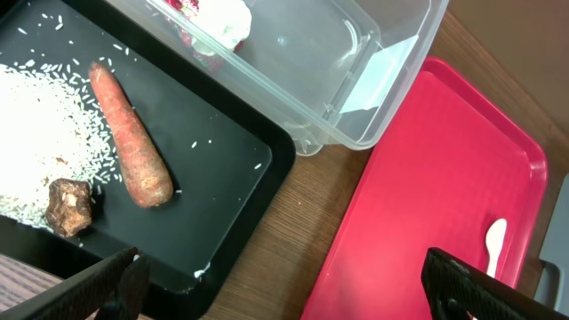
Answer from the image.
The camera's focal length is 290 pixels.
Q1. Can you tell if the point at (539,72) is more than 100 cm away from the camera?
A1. No.

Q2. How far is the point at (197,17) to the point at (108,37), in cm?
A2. Approx. 8.7 cm.

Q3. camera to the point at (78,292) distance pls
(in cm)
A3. Approx. 6.6 cm.

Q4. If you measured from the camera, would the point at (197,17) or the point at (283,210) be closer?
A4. The point at (197,17).

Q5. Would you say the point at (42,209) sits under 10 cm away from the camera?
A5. No.

